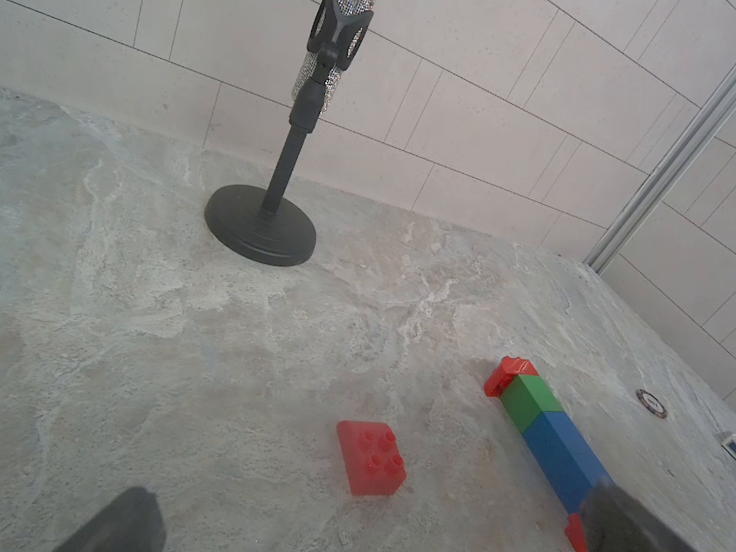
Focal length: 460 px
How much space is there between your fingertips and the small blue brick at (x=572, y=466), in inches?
13 in
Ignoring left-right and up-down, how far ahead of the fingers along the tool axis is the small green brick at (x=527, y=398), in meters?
0.24 m
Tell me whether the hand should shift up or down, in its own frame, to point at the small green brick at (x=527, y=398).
down
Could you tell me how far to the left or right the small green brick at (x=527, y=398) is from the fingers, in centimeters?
right: 13 cm
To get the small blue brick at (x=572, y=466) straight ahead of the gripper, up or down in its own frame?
down
